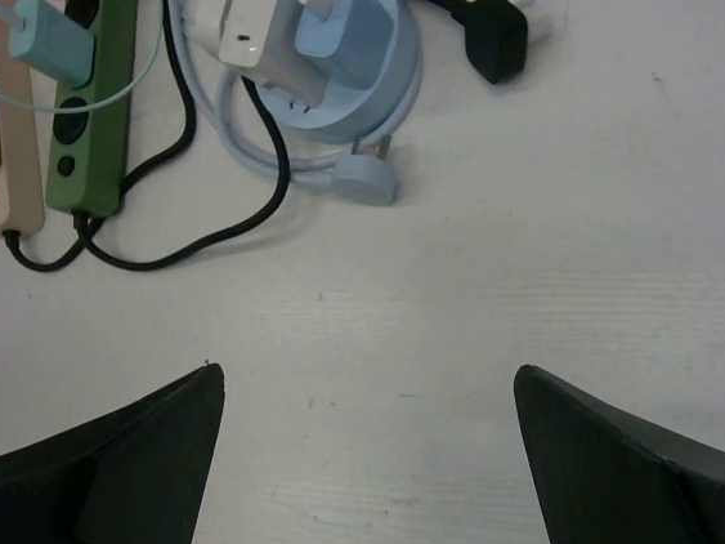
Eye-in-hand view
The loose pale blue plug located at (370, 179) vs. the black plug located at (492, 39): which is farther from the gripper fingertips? The black plug
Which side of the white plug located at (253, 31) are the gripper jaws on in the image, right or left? Right
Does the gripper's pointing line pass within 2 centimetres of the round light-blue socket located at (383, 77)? Yes
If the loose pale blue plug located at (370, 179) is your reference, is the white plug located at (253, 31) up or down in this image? Up
